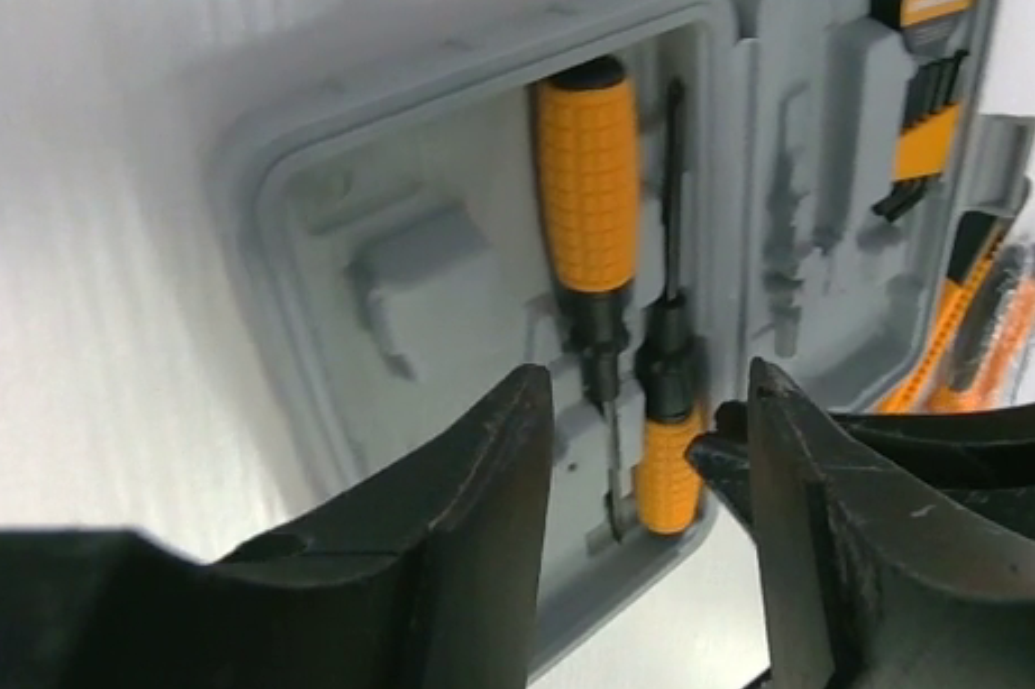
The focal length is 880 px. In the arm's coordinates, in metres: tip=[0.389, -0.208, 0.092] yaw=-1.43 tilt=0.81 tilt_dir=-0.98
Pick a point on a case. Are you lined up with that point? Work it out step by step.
Case: at (378, 191)
Going straight down, the gripper lands at: (463, 261)
Error right in the image: about -0.012 m
Error up in the image: about 0.017 m
Image right, in the arm's axes = (cos(yaw), sin(yaw)) = (cos(-1.43), sin(-1.43)) = (0.140, -0.990)
Image up, in the arm's axes = (-sin(yaw), cos(yaw)) = (0.990, 0.140)
Move = error right * image right + error up * image up = -0.012 * (0.140, -0.990) + 0.017 * (0.990, 0.140) = (0.015, 0.014) m
New position = tip + move = (0.389, -0.208) + (0.015, 0.014) = (0.404, -0.194) m
Length of the move = sqrt(0.015^2 + 0.014^2) = 0.021 m
Lined up (within 0.02 m)? 0.021 >= 0.02, so no
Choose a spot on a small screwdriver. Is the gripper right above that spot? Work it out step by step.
Small screwdriver: at (667, 485)
Going straight down, the gripper lands at: (463, 261)
Error right in the image: about 0.060 m
Error up in the image: about -0.106 m
Image right, in the arm's axes = (cos(yaw), sin(yaw)) = (cos(-1.43), sin(-1.43)) = (0.140, -0.990)
Image up, in the arm's axes = (-sin(yaw), cos(yaw)) = (0.990, 0.140)
Move = error right * image right + error up * image up = 0.060 * (0.140, -0.990) + (-0.106) * (0.990, 0.140) = (-0.097, -0.074) m
New position = tip + move = (0.389, -0.208) + (-0.097, -0.074) = (0.292, -0.282) m
Length of the move = sqrt((-0.097)^2 + (-0.074)^2) = 0.122 m
Lined up (within 0.02 m)? 0.122 >= 0.02, so no
